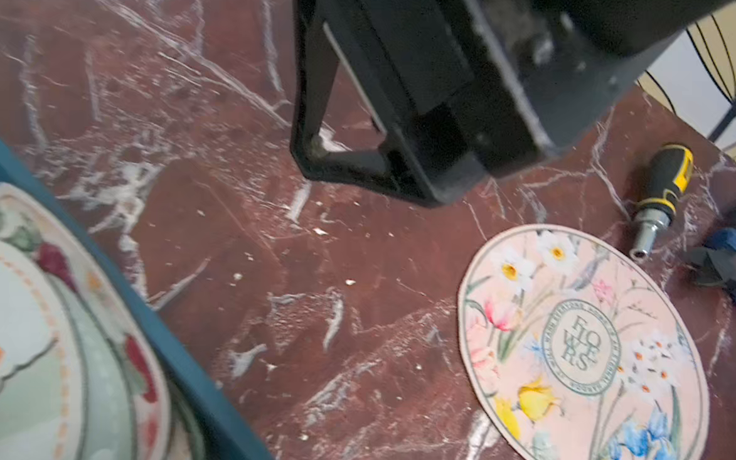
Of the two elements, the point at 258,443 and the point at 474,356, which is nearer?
the point at 258,443

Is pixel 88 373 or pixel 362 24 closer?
pixel 362 24

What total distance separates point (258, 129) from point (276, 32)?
10.4cm

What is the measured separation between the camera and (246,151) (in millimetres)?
311

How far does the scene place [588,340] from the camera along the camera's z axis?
12.38 inches

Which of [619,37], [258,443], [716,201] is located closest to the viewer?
[619,37]

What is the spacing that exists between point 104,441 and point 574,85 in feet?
0.698

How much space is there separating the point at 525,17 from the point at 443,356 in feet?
0.737

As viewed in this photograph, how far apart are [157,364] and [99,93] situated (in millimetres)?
226

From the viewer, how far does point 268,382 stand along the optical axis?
0.240 metres

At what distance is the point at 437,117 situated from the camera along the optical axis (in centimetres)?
10.0

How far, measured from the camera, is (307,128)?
0.488 ft

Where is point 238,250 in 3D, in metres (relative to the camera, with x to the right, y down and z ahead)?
(-0.088, 0.013, 0.273)

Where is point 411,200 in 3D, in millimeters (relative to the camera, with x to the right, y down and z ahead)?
(11, -7, 116)

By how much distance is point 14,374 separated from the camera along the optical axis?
0.558 feet

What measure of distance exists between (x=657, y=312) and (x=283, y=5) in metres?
0.386

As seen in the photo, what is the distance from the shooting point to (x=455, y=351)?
284mm

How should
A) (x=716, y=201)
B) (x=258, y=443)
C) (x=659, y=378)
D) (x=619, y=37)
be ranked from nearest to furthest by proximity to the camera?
1. (x=619, y=37)
2. (x=258, y=443)
3. (x=659, y=378)
4. (x=716, y=201)

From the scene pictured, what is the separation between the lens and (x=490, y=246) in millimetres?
329

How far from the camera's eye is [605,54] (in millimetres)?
96

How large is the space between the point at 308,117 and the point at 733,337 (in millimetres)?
374

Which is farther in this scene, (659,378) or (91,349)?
(659,378)

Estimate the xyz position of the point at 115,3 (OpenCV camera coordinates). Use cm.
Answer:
(-21.4, -17.8, 34.3)
